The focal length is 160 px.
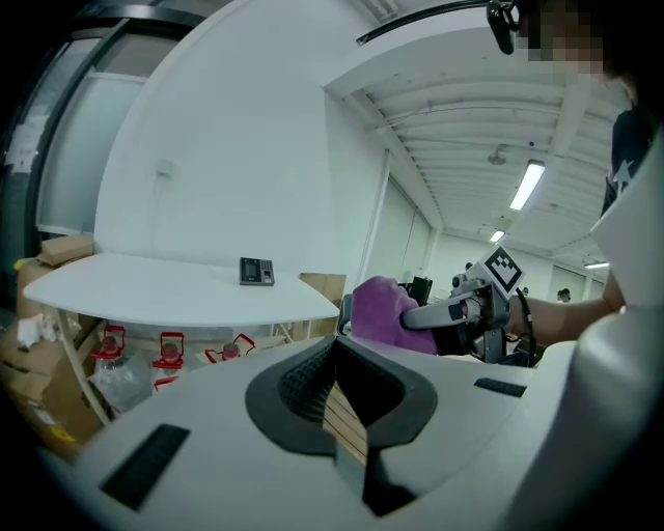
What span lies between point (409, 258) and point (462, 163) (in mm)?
2484

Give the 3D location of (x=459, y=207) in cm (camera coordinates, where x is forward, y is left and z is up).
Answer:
(319.5, -316.8, 142.1)

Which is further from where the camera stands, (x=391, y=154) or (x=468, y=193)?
(x=468, y=193)

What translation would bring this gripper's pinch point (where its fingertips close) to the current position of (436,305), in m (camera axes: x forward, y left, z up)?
(0.069, -0.126, 0.000)

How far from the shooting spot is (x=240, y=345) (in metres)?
0.61

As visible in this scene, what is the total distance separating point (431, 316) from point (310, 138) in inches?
58.98

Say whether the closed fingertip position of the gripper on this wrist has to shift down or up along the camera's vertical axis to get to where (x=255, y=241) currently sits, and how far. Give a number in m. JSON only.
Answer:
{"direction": "up", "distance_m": 0.217}

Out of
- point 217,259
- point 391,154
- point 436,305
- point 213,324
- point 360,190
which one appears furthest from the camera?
point 391,154

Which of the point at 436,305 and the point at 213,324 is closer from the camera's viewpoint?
the point at 436,305

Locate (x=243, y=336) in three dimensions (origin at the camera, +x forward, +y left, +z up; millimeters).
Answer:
(643, 425, -343)

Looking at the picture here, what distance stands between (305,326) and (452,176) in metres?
3.32

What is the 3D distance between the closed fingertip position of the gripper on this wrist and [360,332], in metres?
0.11

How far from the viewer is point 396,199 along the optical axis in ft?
8.79

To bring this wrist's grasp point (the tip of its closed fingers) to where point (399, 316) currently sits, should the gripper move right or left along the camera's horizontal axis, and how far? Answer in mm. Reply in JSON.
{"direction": "right", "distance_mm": 84}

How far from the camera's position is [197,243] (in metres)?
0.77

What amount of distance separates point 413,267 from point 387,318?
14.920 feet

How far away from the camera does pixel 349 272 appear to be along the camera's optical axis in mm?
1895

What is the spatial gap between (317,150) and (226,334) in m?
1.50

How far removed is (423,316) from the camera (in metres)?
0.18

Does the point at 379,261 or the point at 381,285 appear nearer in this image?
the point at 381,285

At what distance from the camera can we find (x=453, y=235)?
4.26 metres

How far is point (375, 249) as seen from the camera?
2.47 metres

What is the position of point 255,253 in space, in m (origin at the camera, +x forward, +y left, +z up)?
(1.056, 0.557, 0.077)

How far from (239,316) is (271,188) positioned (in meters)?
0.95

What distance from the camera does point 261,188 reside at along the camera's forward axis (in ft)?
3.19

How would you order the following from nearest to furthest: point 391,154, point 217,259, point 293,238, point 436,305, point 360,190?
point 436,305 < point 217,259 < point 293,238 < point 360,190 < point 391,154

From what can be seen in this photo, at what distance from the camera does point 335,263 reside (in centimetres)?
168.4
